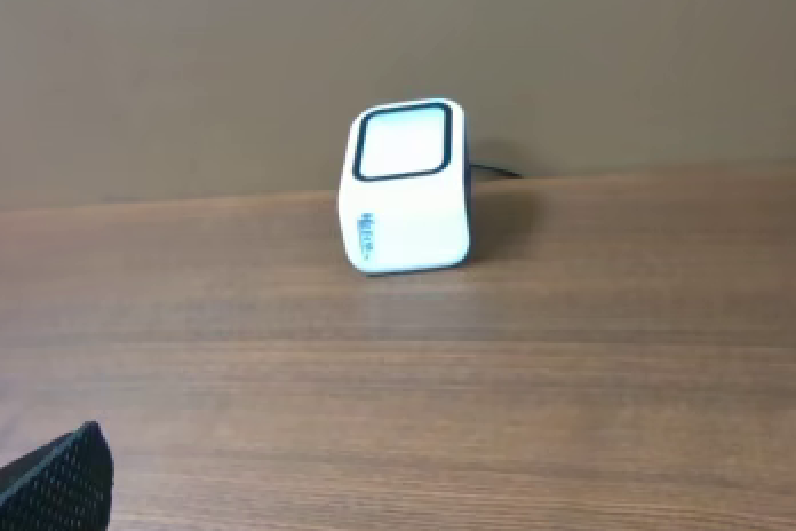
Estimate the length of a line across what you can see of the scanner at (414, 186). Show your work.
Physical span ≈ 9.2 cm
Edges: (339, 186), (470, 186)
Span in pixels = 470 - 339 = 131 px
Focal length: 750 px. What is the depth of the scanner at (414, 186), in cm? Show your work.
Distance = focal length × physical span / span in pixels = 750 × 9.2 / 131 = 52.7 cm
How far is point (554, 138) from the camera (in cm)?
62.3
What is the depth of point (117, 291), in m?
0.567
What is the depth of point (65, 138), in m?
0.722
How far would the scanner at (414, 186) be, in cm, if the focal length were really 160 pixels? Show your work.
Distance = focal length × physical span / span in pixels = 160 × 9.2 / 131 = 11.2 cm
